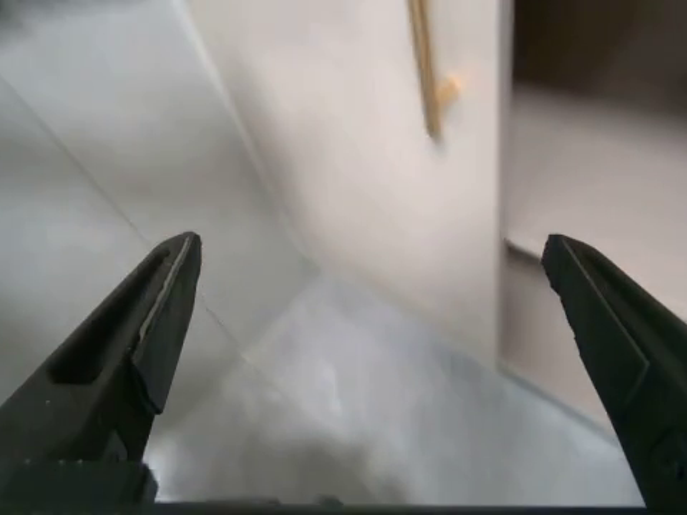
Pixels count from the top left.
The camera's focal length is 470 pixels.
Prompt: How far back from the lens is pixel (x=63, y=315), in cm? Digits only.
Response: 65.5

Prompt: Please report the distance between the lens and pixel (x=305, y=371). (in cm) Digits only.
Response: 90.1

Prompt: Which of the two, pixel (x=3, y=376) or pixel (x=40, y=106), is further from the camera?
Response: pixel (x=3, y=376)

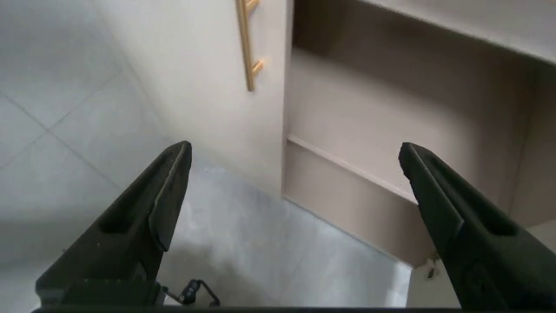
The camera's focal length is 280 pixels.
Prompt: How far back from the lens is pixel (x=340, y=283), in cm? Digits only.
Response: 77.9

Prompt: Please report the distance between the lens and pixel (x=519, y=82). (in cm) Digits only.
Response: 57.0

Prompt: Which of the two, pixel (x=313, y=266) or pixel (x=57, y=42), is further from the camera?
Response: pixel (x=313, y=266)

